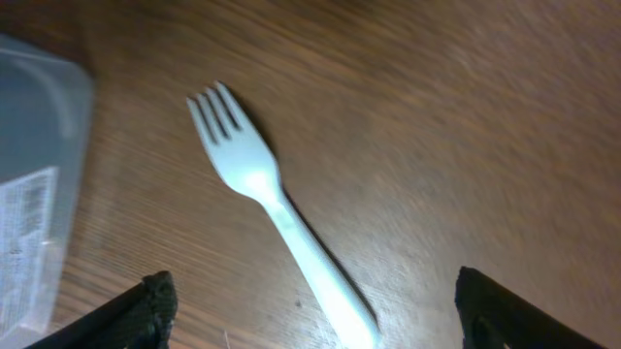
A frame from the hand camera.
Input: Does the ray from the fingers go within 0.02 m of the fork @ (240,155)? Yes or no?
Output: No
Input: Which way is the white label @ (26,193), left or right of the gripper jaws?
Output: Left
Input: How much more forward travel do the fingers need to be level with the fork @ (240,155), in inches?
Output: 2.4 in
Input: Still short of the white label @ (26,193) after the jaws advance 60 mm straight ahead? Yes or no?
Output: No
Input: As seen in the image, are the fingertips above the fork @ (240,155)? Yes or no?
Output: No
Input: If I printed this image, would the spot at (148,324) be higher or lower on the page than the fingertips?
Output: Lower
